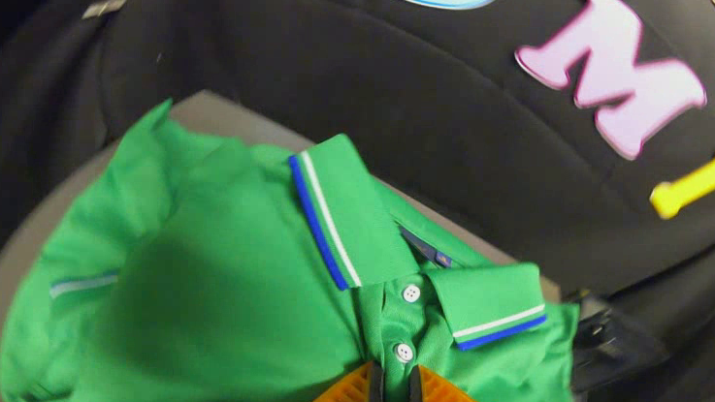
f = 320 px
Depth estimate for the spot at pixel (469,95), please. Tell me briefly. 0.550 m.
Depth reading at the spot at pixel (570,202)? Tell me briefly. Depth: 0.630 m.
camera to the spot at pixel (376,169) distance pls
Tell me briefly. Roughly 0.709 m.
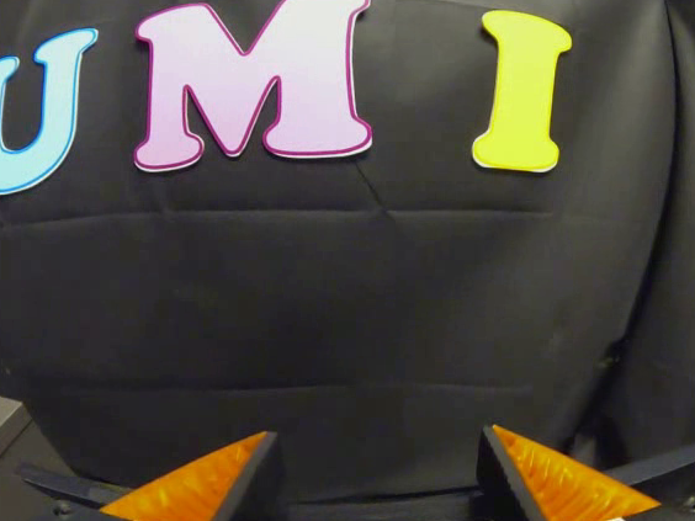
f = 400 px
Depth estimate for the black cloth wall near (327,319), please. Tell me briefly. 0.607 m.
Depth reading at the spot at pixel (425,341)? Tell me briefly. Depth: 0.623 m.
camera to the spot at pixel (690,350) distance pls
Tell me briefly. Roughly 0.505 m.
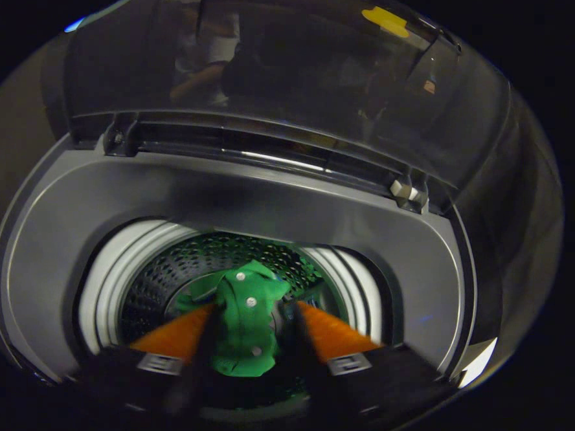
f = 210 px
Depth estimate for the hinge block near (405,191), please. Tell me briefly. 0.154 m.
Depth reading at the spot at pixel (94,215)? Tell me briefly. Depth: 0.119 m.
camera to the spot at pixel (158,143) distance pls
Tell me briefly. Roughly 0.127 m.
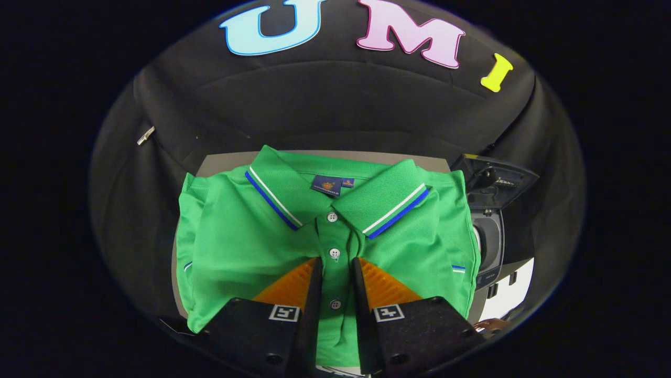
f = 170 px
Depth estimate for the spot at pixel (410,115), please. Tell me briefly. 0.559 m.
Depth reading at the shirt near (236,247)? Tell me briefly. Depth: 0.132 m.
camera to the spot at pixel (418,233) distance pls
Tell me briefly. Roughly 0.142 m.
